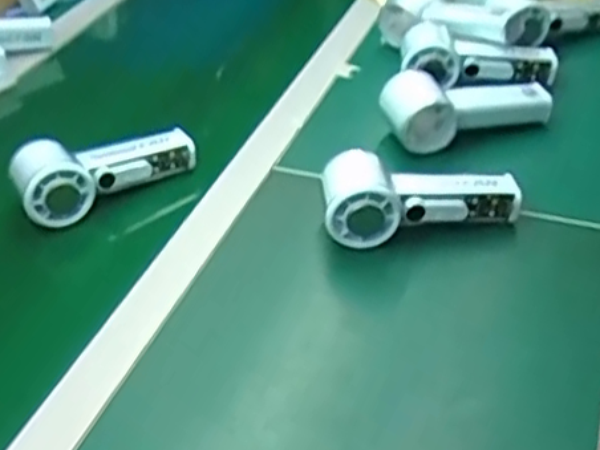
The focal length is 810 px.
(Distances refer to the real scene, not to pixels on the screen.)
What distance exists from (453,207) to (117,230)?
30.2 cm

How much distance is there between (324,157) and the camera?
905mm

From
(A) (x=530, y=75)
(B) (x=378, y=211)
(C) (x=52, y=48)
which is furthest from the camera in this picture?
(C) (x=52, y=48)

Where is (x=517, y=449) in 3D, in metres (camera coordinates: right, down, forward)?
(0.129, 0.133, 0.480)

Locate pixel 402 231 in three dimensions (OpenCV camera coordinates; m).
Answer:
(0.081, 0.005, 0.637)

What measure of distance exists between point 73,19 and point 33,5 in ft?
0.276

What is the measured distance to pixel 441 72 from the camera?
81.7 cm

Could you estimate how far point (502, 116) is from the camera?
77.9 cm

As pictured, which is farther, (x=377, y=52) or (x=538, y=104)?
(x=377, y=52)

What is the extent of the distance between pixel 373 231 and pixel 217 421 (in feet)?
0.647

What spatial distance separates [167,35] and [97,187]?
695 millimetres

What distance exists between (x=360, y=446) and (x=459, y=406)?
6.9 cm

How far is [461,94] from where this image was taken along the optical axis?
74.0 cm

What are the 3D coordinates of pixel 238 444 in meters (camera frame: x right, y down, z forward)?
(-0.037, 0.133, 0.492)

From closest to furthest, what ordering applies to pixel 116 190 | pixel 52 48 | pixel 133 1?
pixel 116 190 → pixel 52 48 → pixel 133 1

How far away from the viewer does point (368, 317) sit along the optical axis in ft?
1.946

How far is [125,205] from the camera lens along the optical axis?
73.9 cm

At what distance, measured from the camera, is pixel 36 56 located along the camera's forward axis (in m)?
0.966

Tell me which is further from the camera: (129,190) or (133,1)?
(133,1)

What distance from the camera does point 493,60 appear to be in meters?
0.837

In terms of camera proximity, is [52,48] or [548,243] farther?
[52,48]

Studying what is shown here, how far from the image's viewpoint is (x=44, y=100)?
0.994 metres

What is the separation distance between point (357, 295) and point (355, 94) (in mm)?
333
